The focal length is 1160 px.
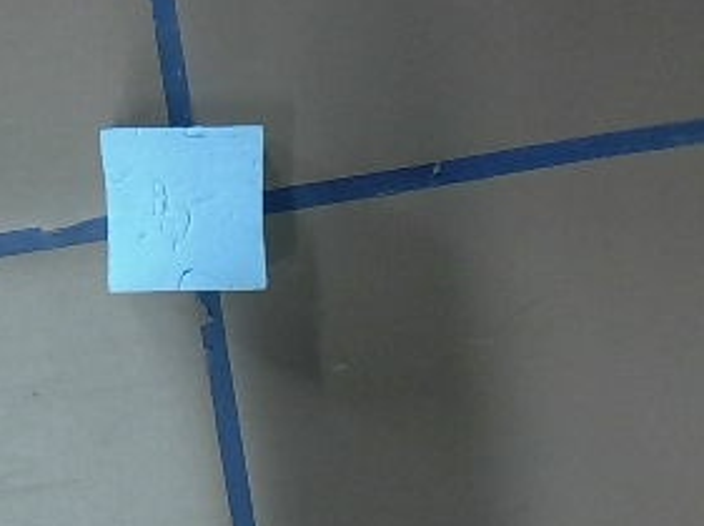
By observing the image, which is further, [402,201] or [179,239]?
[402,201]

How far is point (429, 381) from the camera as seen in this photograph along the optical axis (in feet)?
1.642

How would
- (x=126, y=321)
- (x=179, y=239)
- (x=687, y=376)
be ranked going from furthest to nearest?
1. (x=687, y=376)
2. (x=126, y=321)
3. (x=179, y=239)

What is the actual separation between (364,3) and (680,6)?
5.04 inches

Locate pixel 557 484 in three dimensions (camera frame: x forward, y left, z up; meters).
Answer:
(0.513, -0.088, -0.096)

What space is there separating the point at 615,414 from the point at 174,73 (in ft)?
0.774

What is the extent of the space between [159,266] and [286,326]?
0.085 m

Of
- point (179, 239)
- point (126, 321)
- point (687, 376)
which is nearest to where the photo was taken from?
point (179, 239)

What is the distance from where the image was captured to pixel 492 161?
495 millimetres

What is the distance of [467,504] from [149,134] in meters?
0.215

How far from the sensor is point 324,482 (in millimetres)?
499

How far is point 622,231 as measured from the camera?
0.505 metres

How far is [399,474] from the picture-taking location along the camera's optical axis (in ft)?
1.650

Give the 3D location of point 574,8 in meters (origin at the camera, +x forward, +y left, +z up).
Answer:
(0.493, -0.088, 0.102)

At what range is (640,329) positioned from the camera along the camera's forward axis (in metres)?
0.511

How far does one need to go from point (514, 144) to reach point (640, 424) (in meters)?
0.133

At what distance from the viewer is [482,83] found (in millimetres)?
491

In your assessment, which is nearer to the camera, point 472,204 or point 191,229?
point 191,229

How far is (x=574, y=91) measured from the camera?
0.496 metres

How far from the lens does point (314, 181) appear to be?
1.590ft

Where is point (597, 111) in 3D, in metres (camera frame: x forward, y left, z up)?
(0.498, -0.099, 0.061)

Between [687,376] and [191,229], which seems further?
[687,376]

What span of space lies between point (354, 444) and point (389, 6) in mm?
182
